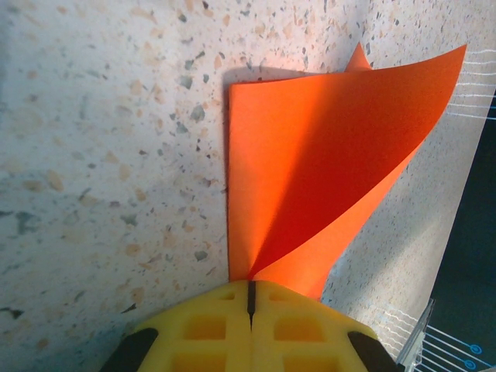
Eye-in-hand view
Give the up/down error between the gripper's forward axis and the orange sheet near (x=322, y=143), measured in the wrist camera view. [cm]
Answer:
up: 4.2
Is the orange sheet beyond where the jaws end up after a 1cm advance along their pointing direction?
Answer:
yep
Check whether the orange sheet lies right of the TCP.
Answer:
yep
